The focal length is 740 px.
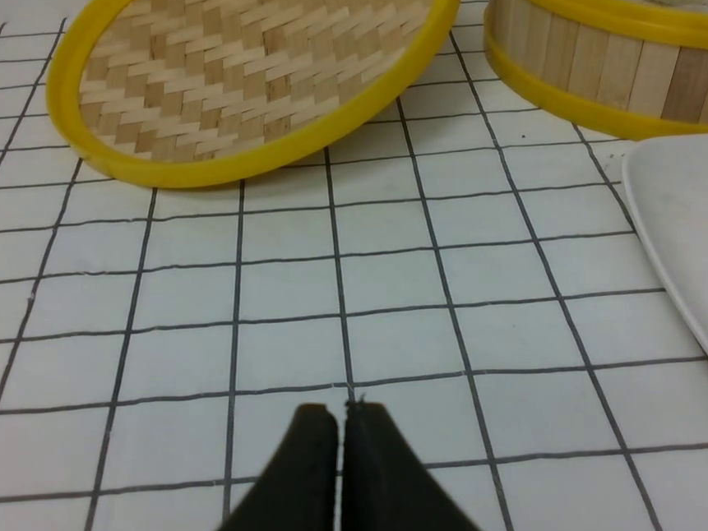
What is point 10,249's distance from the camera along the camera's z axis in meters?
0.365

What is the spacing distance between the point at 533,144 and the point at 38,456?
0.297m

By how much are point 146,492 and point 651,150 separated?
0.278 meters

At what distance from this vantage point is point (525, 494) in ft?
0.854

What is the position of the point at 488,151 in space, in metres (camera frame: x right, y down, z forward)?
(0.075, -0.063, 0.416)

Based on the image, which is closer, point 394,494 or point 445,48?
point 394,494

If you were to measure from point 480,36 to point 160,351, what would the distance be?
0.332 meters

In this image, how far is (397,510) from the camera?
0.274ft

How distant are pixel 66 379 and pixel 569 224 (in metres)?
0.242

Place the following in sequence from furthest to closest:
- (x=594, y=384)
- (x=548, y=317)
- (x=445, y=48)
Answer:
(x=445, y=48) > (x=548, y=317) > (x=594, y=384)

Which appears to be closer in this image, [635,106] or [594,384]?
[594,384]

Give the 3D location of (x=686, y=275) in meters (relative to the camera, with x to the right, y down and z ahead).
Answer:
(0.143, 0.005, 0.329)

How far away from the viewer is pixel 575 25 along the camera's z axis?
401 millimetres

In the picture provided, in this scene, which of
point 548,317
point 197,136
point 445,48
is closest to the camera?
point 548,317

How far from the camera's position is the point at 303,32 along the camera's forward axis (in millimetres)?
468

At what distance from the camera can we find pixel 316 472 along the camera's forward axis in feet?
0.300

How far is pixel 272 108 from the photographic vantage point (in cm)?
42.0

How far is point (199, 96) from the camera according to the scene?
45.1 centimetres

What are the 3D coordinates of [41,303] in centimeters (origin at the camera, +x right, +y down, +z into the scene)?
(-14.3, 1.8, 33.5)

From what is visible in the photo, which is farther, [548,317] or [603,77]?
[603,77]

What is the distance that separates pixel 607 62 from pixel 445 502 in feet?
1.186

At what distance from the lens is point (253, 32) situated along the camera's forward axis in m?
0.484

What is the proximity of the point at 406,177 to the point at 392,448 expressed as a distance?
0.312 m
